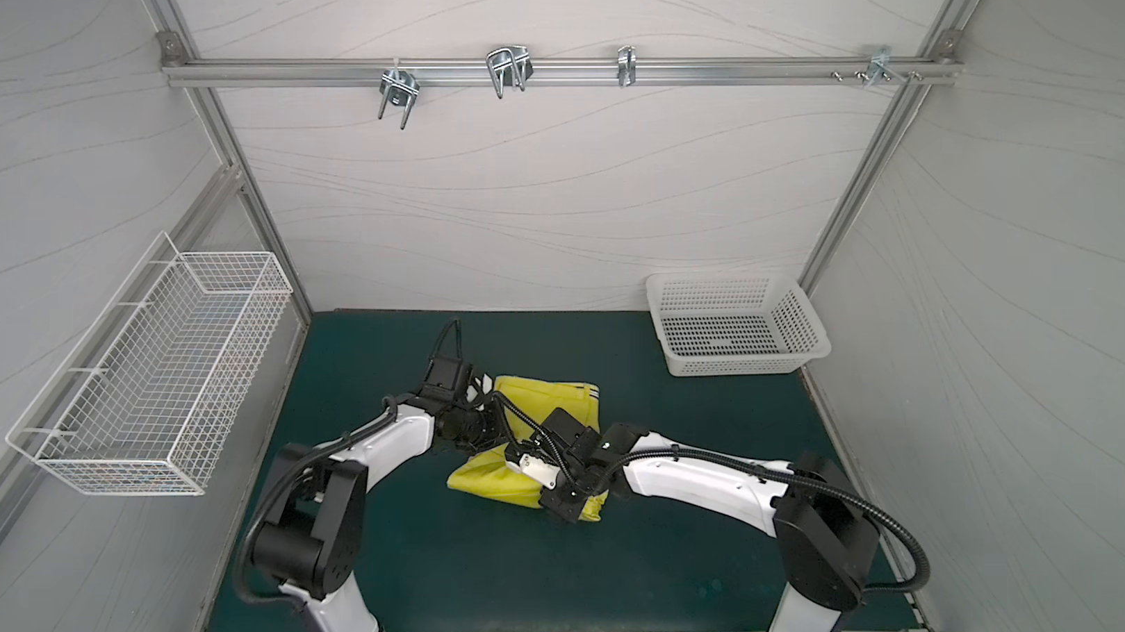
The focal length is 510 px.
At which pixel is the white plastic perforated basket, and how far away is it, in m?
(752, 323), 1.220 m
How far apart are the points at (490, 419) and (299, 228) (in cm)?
61.2
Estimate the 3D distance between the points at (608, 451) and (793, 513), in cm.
22.2
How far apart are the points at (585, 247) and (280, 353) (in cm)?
74.3
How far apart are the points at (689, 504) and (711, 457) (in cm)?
6.5
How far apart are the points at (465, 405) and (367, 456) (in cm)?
30.3
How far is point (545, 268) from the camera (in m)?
1.165
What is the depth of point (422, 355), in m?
0.775
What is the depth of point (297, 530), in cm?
49.1
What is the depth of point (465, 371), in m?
0.791
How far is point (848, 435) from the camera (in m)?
1.071
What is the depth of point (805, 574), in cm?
47.8
